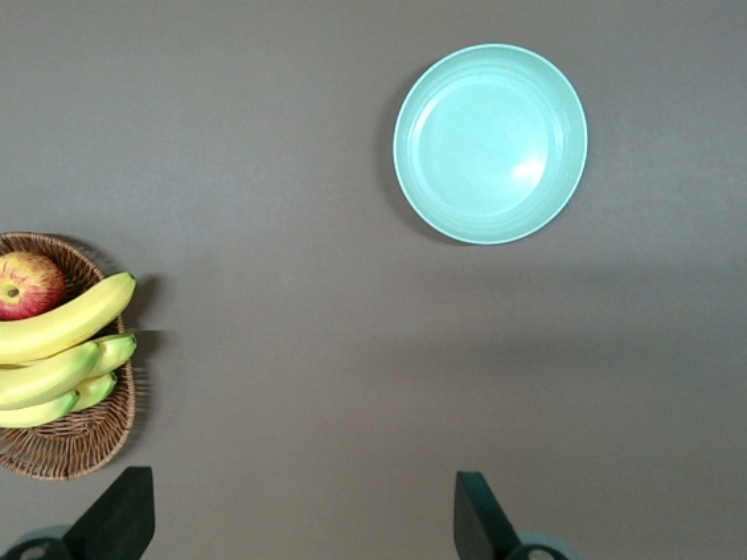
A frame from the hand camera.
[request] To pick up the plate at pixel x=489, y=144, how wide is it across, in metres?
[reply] 0.198 metres.
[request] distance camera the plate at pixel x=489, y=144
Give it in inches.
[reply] 21.3 inches.
